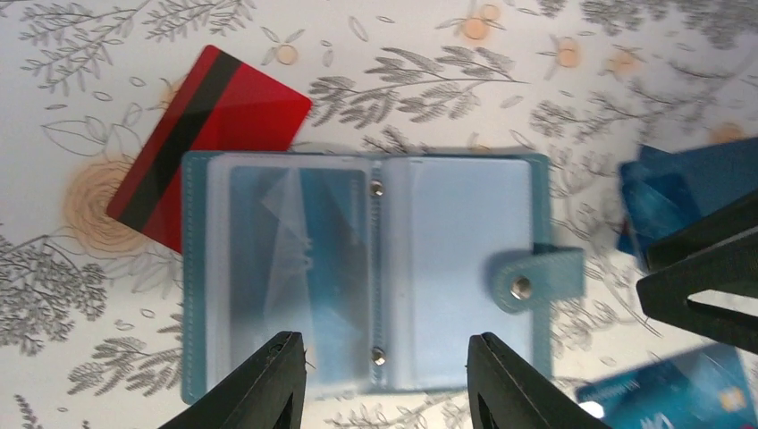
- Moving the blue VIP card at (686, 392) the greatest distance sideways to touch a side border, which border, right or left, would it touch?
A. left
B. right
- A
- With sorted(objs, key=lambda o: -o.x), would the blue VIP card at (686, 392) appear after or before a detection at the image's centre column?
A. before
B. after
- A
